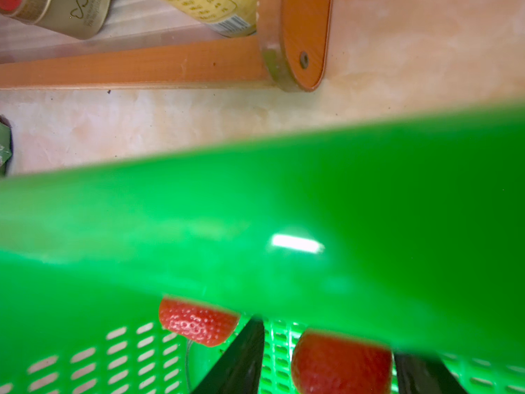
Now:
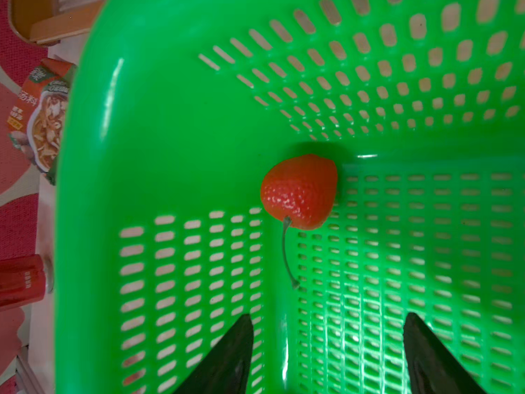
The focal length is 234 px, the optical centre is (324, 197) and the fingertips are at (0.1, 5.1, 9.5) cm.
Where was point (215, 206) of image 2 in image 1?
[116, 325]
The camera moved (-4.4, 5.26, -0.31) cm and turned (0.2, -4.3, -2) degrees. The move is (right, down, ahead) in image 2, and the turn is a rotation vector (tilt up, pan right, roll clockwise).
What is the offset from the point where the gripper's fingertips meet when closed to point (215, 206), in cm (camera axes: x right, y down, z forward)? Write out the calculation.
In image 1: (116, 325)
Lens distortion: small
With the camera's turn undone = (116, 325) rotated by (-0.2, 4.3, 2) degrees = (141, 312)
Disparity in y = 312 − 206 = 106 px
Pixels from centre = 312 − 197 = 115 px
Depth = (focal length × move down − pixels from centre × move ahead) ÷ disparity = (234 × 5.26 − 115 × (-0.31)) ÷ 106 = (1230.84 − (-35.65)) ÷ 106 = 1266.49 ÷ 106 = 11.9 cm
Right of the camera = (x − centre x) × depth ÷ focal length = (215 − 324) × 11.9 ÷ 234 = -5.5 cm
Down from the camera = (y − centre y) × depth ÷ focal length = (206 − 197) × 11.9 ÷ 234 = 0.5 cm
From the fingertips = (right, down, depth) − fingertips = (-5.5, 0.5, 11.9) − (0.1, 5.1, 9.5) = (-5.6, -4.6, 2.4) cm
Would closing now pinch that exact spot? no
